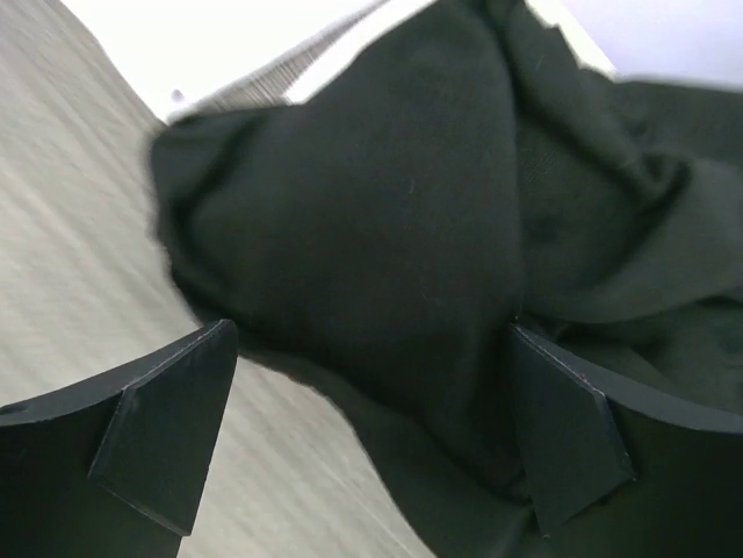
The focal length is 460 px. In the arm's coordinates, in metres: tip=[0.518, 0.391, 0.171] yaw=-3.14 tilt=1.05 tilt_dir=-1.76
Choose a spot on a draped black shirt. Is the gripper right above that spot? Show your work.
Draped black shirt: at (383, 198)
Going straight down, the gripper lands at: (364, 333)
Offset right in the picture ≈ 0.001 m
Offset up in the picture ≈ 0.041 m
Picture right, in the arm's axes = (cos(yaw), sin(yaw)) = (cos(-3.14), sin(-3.14)) = (-1.000, -0.002)
Picture up, in the arm's axes = (-sin(yaw), cos(yaw)) = (0.002, -1.000)
Move = offset right × picture right + offset up × picture up = 0.001 × (-1.000, -0.002) + 0.041 × (0.002, -1.000) = (-0.001, -0.041) m
New position = tip + move = (0.518, 0.391) + (-0.001, -0.041) = (0.517, 0.350) m
Length of the move = √((-0.001)² + (-0.041)²) = 0.041 m
Lined up (within 0.02 m)? 0.041 ≥ 0.02, so no
